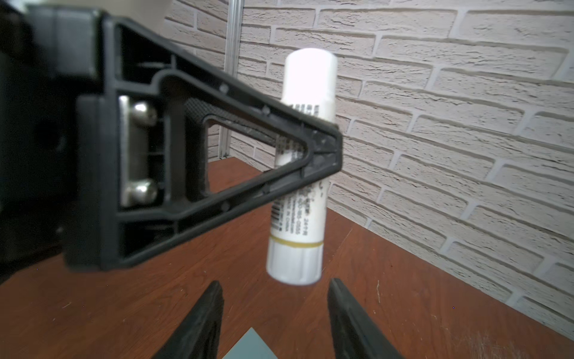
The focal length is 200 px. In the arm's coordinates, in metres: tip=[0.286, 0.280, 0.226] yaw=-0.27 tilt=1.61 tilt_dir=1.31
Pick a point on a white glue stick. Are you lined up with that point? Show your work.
White glue stick: at (299, 217)
Going straight down, the gripper lands at: (272, 290)
Error right in the image ≈ 0.005 m
Error up in the image ≈ 0.002 m
Image right, in the arm's axes = (cos(yaw), sin(yaw)) = (cos(-0.27), sin(-0.27)) = (0.964, -0.267)
Image up, in the arm's axes = (-sin(yaw), cos(yaw)) = (0.267, 0.964)
Move = error right × image right + error up × image up = 0.005 × (0.964, -0.267) + 0.002 × (0.267, 0.964) = (0.005, 0.001) m
Target = tip + move = (0.286, 0.280) + (0.005, 0.001) = (0.291, 0.281) m
Distance to move = √(0.005² + 0.001²) = 0.005 m
Lined up (within 0.02 m)? 0.005 < 0.02, so yes
